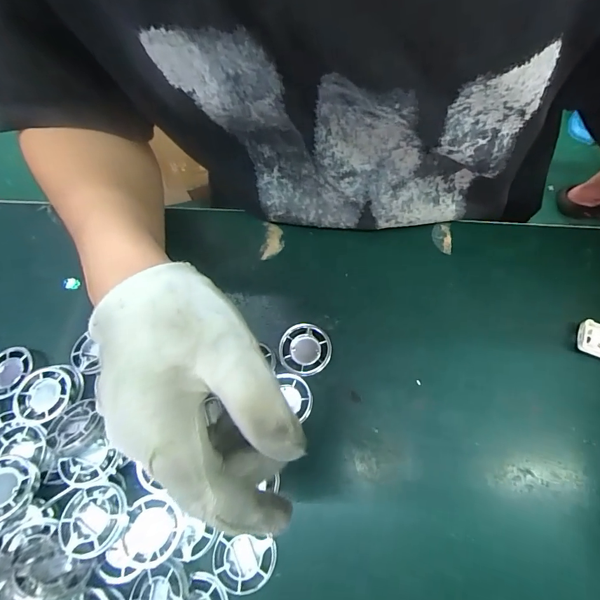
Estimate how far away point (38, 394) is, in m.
0.27
